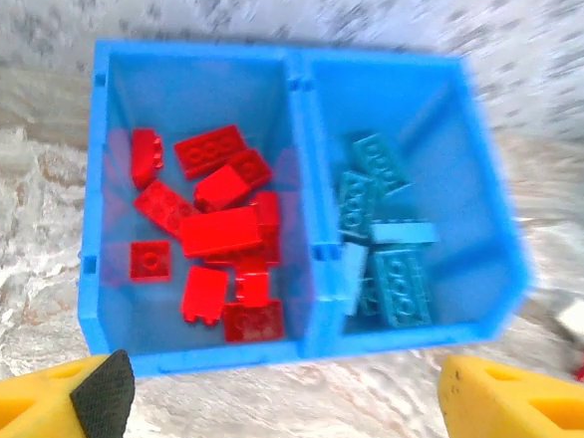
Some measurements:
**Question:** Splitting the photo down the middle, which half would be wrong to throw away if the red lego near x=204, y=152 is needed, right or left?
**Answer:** left

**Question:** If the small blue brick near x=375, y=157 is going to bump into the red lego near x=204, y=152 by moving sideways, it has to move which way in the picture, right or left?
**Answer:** left

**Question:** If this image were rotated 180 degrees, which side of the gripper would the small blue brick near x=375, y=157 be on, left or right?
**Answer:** left

